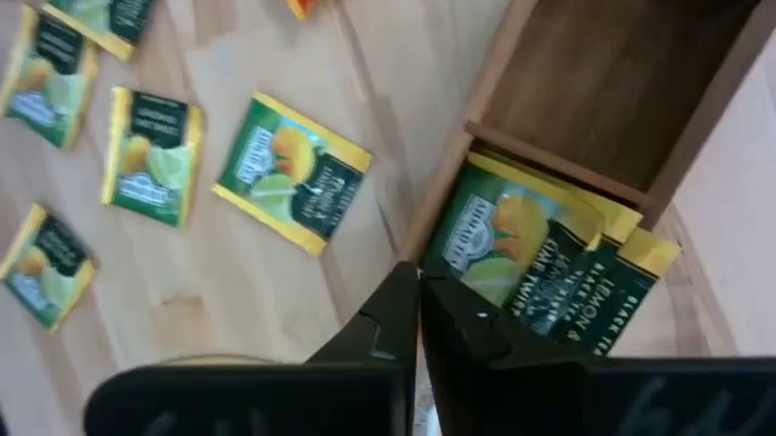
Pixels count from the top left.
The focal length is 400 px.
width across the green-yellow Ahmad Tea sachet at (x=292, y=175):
0.075 meters
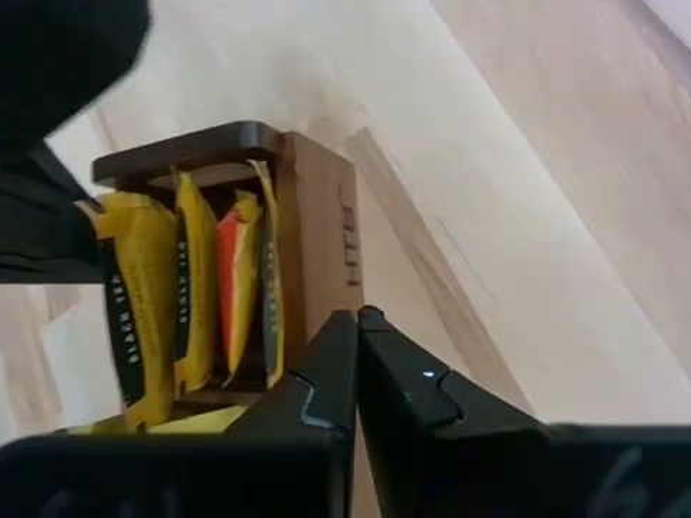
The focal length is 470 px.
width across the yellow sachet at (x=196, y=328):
0.010 meters
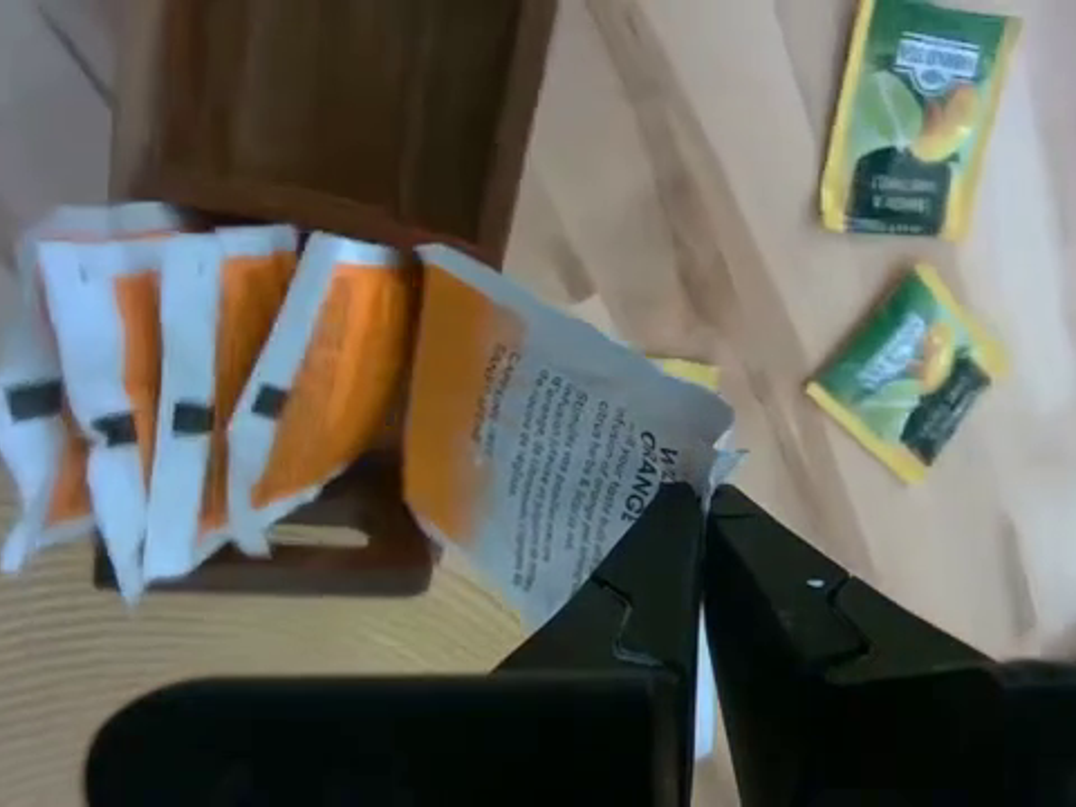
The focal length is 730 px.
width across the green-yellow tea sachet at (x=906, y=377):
0.064 meters
